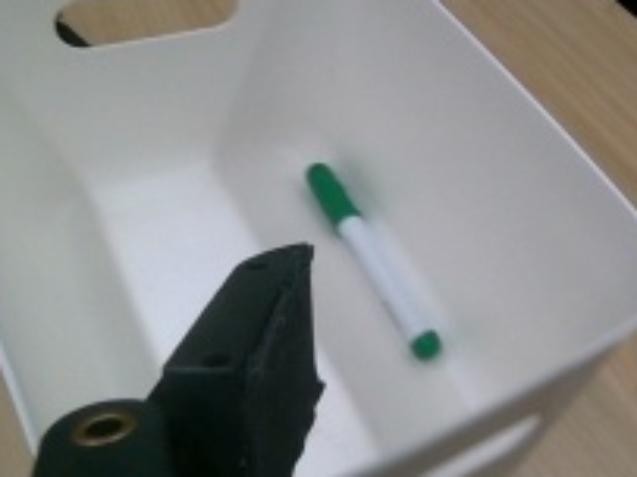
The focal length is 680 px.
Q1. Answer this for the image: the spot at (503, 127) closer to the camera than the spot at (101, 221)? Return a boolean.
A1. true

Q2. Please tell me the depth of the spot at (588, 117) as seen from the camera. Use millimeters.
A2. 474 mm

Q3. Tell me the distance from the viewpoint to the spot at (566, 233). Use millimeters.
A3. 244 mm

Q4. I'd like to know the distance between the spot at (588, 117) and the spot at (262, 83). Use millimeters.
A4. 243 mm

Q5. In this picture, how far from the camera is the spot at (262, 83) (millimeters)?
A5. 383 mm

Q6. I want to know how far the spot at (205, 208) is from the camera. Use millimeters.
A6. 387 mm

Q7. If I'm looking through this camera, how far away is the spot at (202, 76) (millimeters)?
A7. 369 mm

